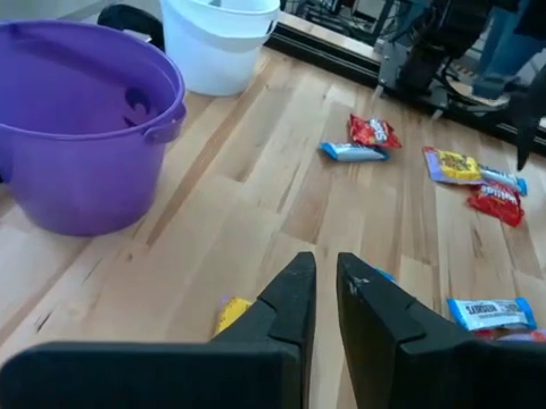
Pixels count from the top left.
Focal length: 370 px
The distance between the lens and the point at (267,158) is 431 mm.
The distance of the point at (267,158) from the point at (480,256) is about 268 mm.
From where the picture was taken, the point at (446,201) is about 456 mm away.
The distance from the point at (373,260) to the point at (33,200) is 291 mm.
